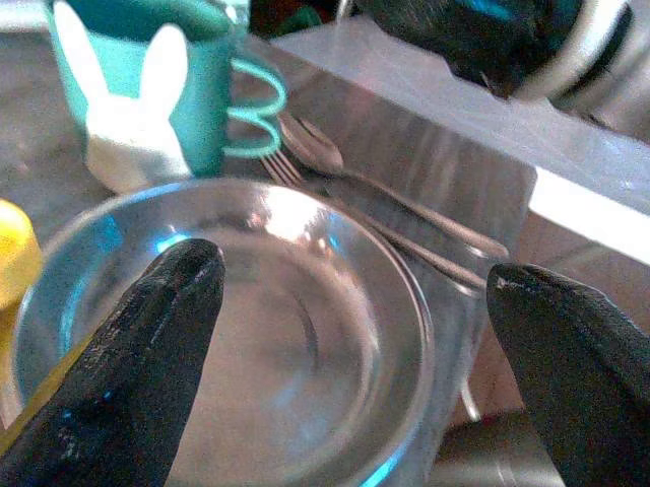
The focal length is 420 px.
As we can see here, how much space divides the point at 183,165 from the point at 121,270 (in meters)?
0.067

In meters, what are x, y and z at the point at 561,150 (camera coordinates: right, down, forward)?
(0.237, -0.092, 0.416)

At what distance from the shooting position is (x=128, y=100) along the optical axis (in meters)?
0.185

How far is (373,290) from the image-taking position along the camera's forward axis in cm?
20.9

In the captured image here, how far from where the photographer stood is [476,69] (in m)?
0.170

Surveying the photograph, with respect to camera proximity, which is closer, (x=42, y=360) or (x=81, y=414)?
(x=81, y=414)

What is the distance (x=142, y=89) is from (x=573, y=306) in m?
0.184

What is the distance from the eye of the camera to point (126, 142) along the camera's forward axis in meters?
0.201

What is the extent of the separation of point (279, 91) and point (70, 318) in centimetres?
14.9

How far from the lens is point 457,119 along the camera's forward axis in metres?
0.422

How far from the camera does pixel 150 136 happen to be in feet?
0.653

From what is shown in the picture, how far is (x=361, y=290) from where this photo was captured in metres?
0.209

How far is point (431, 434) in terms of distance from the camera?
0.169 meters

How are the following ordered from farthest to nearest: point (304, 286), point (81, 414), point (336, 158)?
point (336, 158) → point (304, 286) → point (81, 414)

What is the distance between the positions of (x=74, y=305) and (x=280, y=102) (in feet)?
0.466

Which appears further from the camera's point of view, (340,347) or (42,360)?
(340,347)

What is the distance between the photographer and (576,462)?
0.226 ft

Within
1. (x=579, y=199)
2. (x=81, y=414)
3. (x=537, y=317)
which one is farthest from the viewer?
(x=579, y=199)

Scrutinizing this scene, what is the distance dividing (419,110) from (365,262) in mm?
259

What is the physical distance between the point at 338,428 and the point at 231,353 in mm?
54

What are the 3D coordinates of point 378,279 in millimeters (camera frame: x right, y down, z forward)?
(26, 20, 211)

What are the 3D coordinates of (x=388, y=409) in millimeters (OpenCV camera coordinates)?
(24, 67, 164)

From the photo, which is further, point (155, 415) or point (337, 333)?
point (337, 333)
